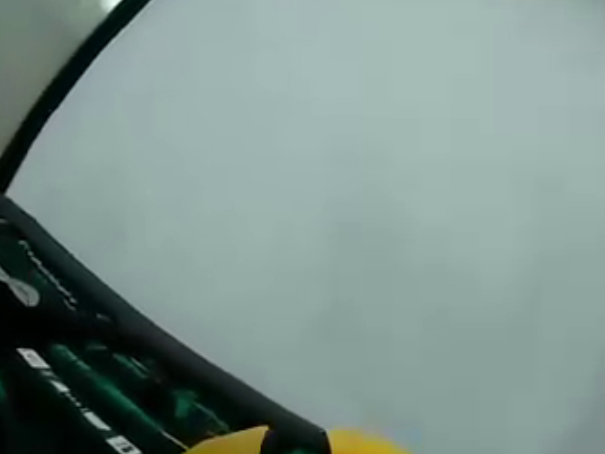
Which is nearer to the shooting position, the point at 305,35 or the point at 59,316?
the point at 59,316

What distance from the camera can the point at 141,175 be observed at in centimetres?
75.4

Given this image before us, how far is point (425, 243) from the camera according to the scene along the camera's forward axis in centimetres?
61.4

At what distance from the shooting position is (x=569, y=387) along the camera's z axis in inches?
19.25

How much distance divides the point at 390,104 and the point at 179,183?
437mm

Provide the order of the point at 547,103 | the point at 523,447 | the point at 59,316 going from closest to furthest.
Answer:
the point at 59,316, the point at 523,447, the point at 547,103

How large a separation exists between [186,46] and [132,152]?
309 mm

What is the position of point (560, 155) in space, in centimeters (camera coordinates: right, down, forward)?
(49.6, -14.6, 61.7)

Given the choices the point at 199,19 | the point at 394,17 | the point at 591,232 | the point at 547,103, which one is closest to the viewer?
the point at 591,232

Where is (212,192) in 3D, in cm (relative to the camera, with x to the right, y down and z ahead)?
(-16.9, -6.6, 71.0)

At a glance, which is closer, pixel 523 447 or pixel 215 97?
pixel 523 447

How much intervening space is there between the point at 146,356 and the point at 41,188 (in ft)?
2.378

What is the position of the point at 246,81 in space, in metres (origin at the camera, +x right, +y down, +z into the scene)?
(-0.118, -0.315, 0.784)

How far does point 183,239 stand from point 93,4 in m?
0.781

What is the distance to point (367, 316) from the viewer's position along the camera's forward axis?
1.946 feet

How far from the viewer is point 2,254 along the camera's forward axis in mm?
302

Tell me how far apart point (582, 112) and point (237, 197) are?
0.741m

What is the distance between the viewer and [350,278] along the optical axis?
618 mm

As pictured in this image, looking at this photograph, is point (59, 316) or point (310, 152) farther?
point (310, 152)

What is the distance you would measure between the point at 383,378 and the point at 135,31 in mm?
1061

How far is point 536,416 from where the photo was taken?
1.597 ft

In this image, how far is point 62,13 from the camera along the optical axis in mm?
780

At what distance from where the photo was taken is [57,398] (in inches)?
6.44
